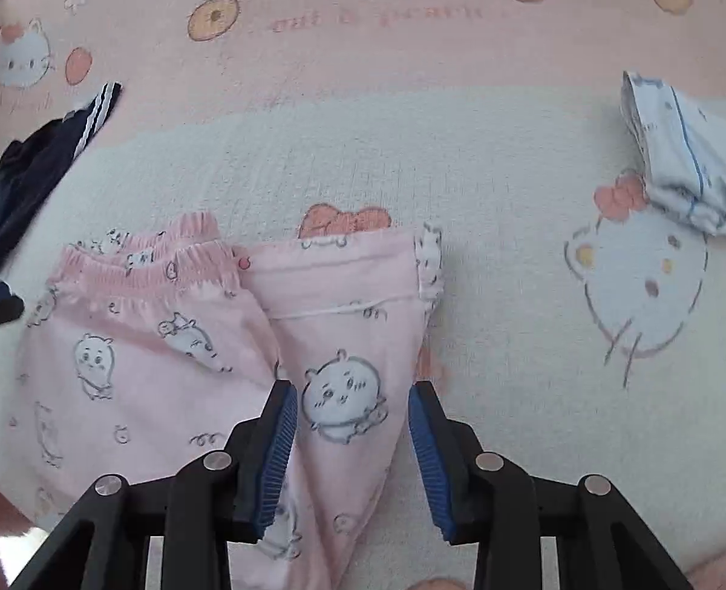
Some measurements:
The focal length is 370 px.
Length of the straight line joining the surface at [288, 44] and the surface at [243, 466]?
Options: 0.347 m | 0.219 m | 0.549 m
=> 0.347 m
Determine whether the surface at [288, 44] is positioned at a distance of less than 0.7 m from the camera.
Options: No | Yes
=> Yes
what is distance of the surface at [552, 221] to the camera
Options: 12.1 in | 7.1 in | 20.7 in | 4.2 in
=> 7.1 in
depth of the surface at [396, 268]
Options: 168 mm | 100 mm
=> 168 mm
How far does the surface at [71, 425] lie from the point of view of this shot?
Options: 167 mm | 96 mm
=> 167 mm
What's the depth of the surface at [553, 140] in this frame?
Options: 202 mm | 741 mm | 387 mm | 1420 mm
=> 202 mm
